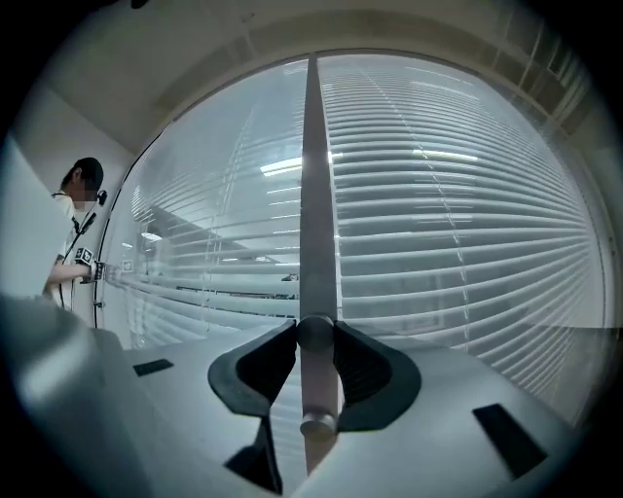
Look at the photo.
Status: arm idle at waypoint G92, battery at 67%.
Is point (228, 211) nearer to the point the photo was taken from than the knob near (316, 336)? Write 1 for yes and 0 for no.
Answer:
0
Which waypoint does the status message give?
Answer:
Waypoint G92
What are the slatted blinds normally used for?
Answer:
They are used to control light and give privacy.
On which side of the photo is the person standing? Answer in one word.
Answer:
Left
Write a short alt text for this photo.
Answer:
A fisheye view of black gripper jaws in front of glass panels with white blinds, with a person off to the side.
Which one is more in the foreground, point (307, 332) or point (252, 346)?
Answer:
Point (252, 346).
